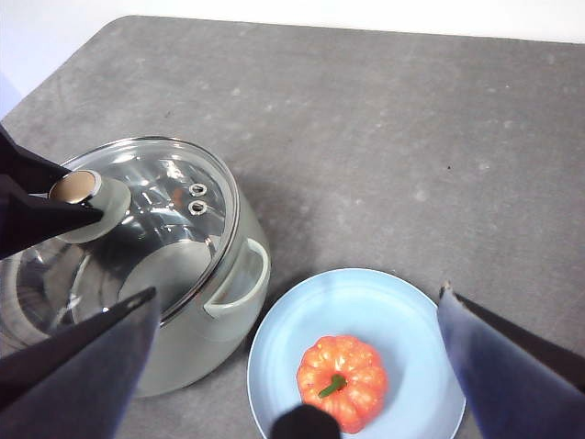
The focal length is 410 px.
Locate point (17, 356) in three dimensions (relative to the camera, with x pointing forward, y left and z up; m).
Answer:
(0.085, 0.056, -0.028)

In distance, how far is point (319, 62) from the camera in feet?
2.300

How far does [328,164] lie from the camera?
563 millimetres

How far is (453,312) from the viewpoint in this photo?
11.8cm

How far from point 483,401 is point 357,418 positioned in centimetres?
25.7

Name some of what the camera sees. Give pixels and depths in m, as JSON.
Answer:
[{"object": "knob", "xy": [77, 187], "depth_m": 0.342}, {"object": "plate", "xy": [402, 321], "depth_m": 0.417}, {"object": "dark grey table", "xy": [411, 137], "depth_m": 0.563}]

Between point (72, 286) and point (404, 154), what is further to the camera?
point (404, 154)

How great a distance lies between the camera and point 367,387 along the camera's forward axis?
340mm

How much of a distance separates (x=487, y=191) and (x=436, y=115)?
146 millimetres

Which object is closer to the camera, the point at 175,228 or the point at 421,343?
the point at 421,343

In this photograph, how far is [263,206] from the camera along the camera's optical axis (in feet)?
1.782

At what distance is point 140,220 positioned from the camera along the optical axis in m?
0.475

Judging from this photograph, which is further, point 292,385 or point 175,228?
point 175,228

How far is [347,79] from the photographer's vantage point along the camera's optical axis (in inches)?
26.05

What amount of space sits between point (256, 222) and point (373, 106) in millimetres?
301

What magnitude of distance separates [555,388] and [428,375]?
332mm

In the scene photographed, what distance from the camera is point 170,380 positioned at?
375 millimetres

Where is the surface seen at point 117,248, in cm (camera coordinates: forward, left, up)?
(47.3, 19.8, -3.3)
